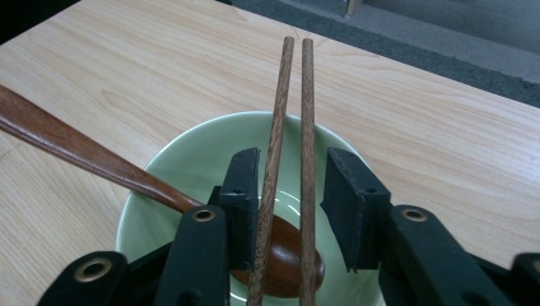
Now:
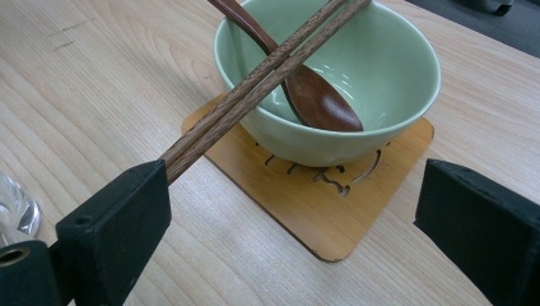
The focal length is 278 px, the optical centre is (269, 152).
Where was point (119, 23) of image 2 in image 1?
hidden
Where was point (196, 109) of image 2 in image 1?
hidden
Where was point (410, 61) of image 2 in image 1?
hidden
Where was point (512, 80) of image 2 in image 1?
[489, 135]
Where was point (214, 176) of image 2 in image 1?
out of view
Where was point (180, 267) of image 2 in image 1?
out of view
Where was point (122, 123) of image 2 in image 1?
hidden
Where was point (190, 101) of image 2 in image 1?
hidden
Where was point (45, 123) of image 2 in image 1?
out of view
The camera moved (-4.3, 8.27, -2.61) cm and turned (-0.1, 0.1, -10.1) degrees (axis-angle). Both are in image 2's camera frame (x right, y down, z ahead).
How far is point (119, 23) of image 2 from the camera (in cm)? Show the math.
Same point in image 1: hidden, so can't triangulate
Depth by eye ≈ 25.9 cm
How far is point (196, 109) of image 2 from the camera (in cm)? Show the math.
Same point in image 1: hidden, so can't triangulate
Depth by eye ≈ 20.9 cm
